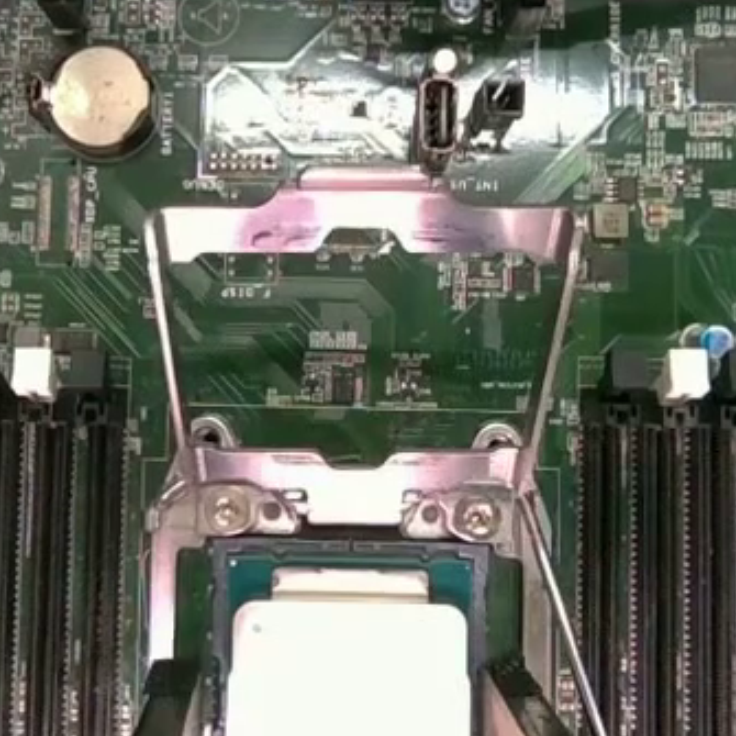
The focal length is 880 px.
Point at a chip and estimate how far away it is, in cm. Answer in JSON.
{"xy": [723, 69], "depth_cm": 17.1}
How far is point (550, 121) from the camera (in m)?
0.172
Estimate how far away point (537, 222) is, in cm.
17.0
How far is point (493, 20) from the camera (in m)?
0.174
